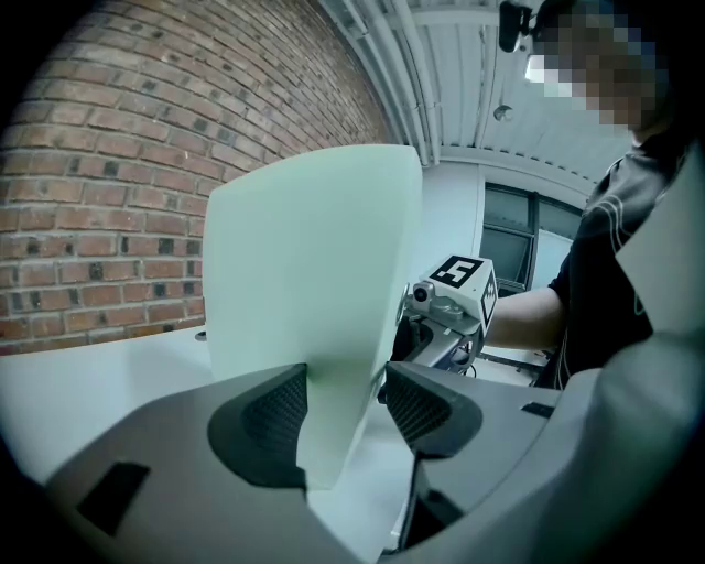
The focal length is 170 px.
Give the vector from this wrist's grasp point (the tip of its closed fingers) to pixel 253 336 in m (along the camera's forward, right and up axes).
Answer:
(0.009, -0.084, 0.010)

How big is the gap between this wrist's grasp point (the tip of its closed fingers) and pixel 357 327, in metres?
0.028

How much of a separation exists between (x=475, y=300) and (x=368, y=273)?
0.125 metres

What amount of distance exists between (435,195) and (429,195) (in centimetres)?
9.3

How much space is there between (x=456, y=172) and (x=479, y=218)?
29.46 inches

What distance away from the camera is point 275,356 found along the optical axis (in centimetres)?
11.3

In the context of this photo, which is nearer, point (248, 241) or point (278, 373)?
point (278, 373)

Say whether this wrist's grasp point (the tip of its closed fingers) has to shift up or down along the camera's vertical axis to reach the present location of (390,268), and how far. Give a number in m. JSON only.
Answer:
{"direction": "up", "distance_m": 0.061}

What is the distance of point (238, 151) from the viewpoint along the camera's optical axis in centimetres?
39.1

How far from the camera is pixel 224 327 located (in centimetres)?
13.0

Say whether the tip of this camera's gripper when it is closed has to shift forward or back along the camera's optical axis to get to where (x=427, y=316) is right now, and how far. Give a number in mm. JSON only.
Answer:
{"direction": "forward", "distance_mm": 80}

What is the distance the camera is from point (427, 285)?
0.636 feet

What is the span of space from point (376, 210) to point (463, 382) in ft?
0.348

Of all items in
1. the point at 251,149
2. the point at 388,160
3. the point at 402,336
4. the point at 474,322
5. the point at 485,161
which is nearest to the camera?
the point at 388,160

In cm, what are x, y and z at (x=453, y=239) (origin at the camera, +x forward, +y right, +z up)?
(196.9, 138.2, 56.4)

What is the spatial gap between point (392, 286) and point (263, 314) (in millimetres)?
93

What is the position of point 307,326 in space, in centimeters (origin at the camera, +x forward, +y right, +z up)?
(10.6, -2.7, -2.9)

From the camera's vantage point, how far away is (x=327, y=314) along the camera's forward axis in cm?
10.2

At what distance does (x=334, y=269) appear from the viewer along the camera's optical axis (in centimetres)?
10.0

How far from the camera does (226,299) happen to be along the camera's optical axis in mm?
126

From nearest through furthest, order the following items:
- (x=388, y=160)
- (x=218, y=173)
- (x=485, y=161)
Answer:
(x=388, y=160) → (x=218, y=173) → (x=485, y=161)

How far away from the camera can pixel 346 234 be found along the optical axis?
9.7 centimetres

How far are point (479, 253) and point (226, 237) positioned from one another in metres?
2.760

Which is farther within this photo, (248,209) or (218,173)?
(218,173)

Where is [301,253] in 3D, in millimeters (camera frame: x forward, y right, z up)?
(104, -31, 18)

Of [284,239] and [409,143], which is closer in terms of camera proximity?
[284,239]

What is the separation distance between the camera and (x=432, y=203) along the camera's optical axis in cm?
203.2
